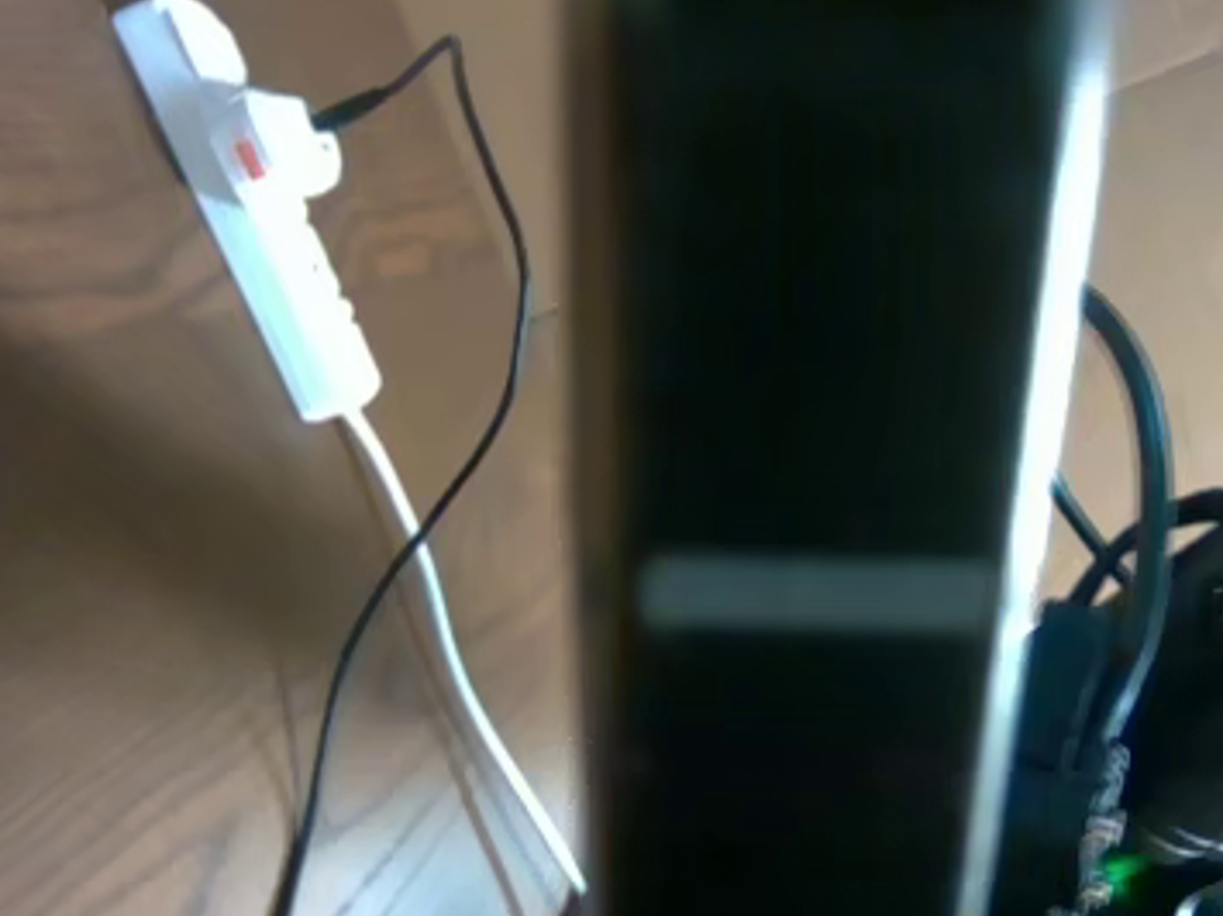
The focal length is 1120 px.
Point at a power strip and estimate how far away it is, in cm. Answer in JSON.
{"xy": [260, 163], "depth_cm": 50.9}
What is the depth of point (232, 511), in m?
0.481
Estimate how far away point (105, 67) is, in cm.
49.7
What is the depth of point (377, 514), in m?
0.607
